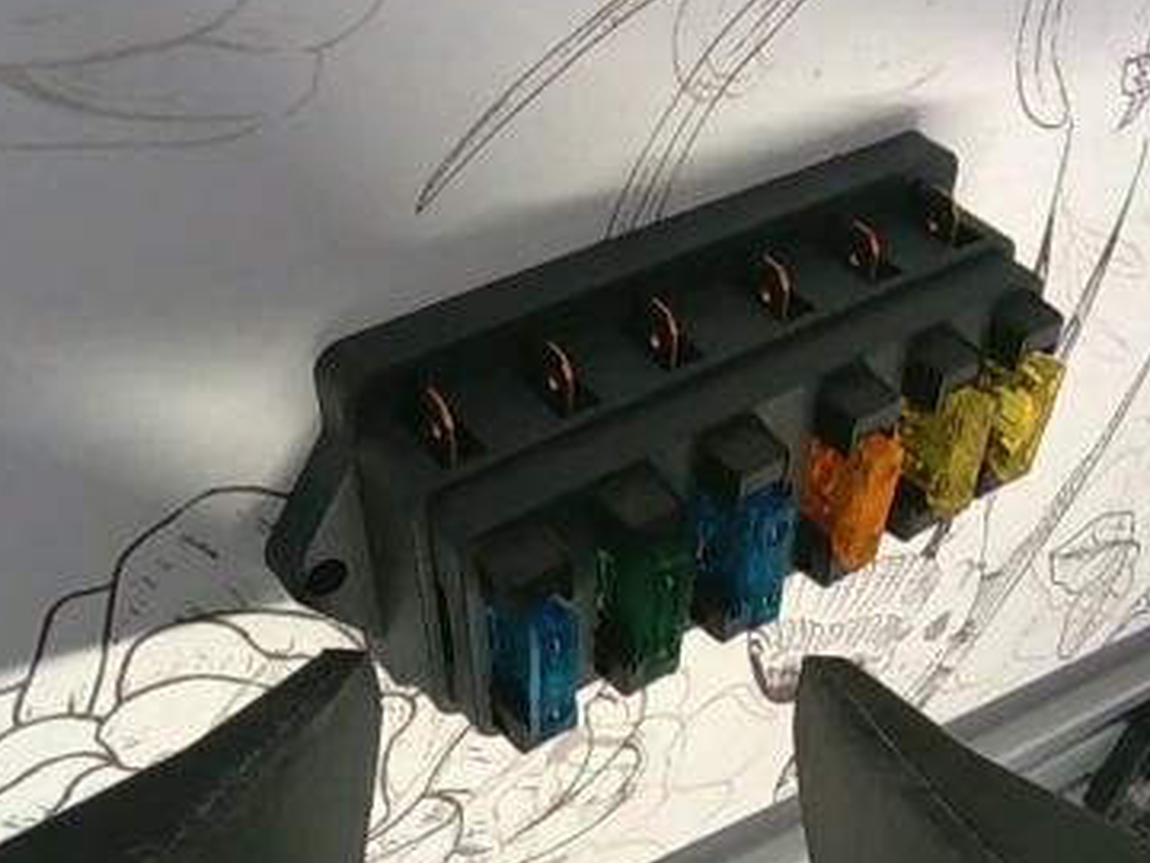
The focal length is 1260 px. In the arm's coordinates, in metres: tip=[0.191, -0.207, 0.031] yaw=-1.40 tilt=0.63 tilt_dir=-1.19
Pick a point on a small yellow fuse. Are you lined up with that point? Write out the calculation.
Small yellow fuse: pixel (947, 439)
Where the gripper would land, going straight down: (543, 676)
Gap right in the image ≈ 0.057 m
Gap up in the image ≈ 0.014 m
Image right, in the arm's axes = (cos(yaw), sin(yaw)) = (cos(-1.40), sin(-1.40)) = (0.170, -0.985)
Image up, in the arm's axes = (-sin(yaw), cos(yaw)) = (0.985, 0.170)
Move = gap right · image right + gap up · image up = 0.057 · (0.170, -0.985) + 0.014 · (0.985, 0.170) = (0.023, -0.054) m
New position = tip + move = (0.191, -0.207) + (0.023, -0.054) = (0.214, -0.261) m
Distance to move = √(0.023² + (-0.054)²) = 0.059 m
Lined up (within 0.02 m)? 0.059 ≥ 0.02, so no
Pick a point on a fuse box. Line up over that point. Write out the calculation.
Fuse box: pixel (576, 465)
Where the gripper would land, going straight down: (543, 676)
Gap right in the image ≈ 0.008 m
Gap up in the image ≈ 0.027 m
Image right, in the arm's axes = (cos(yaw), sin(yaw)) = (cos(-1.40), sin(-1.40)) = (0.170, -0.985)
Image up, in the arm's axes = (-sin(yaw), cos(yaw)) = (0.985, 0.170)
Move = gap right · image right + gap up · image up = 0.008 · (0.170, -0.985) + 0.027 · (0.985, 0.170) = (0.028, -0.003) m
New position = tip + move = (0.191, -0.207) + (0.028, -0.003) = (0.219, -0.210) m
Distance to move = √(0.028² + (-0.003)²) = 0.028 m
Already lined up (within 0.02 m)? 0.028 ≥ 0.02, so no
